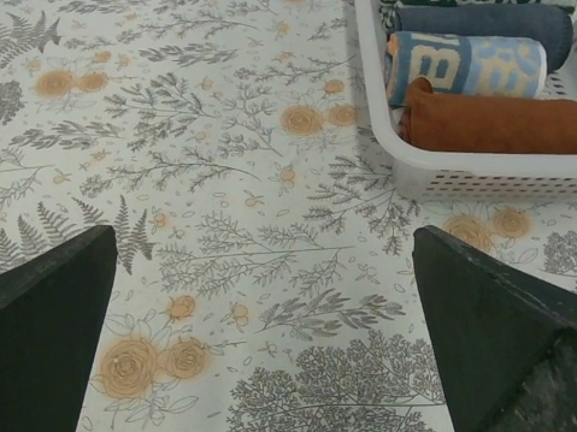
Does reaching the brown roll mean moving the hand left or right? Answer in JSON.
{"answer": "right"}

Am I, at my fingertips, closer than 24 cm to the blue towel at [472, 65]? Answer in JSON.
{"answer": false}

Along the approach axis only, how far from the fingertips to the brown roll? Use centimeters. Answer in JSON.
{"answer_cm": 19.3}

